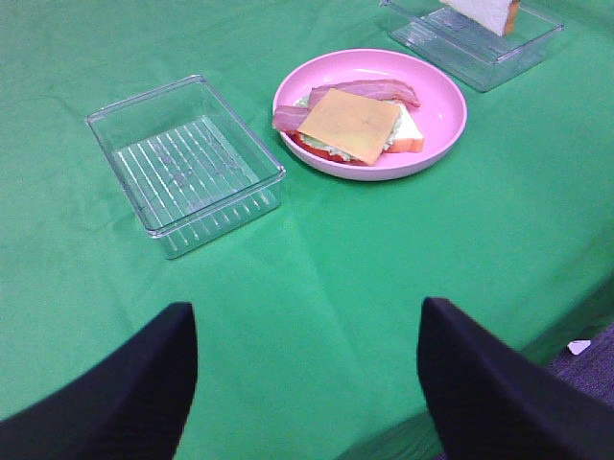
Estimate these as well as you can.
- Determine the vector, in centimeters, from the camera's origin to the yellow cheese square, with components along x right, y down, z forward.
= (5.3, -8.9, 49.7)
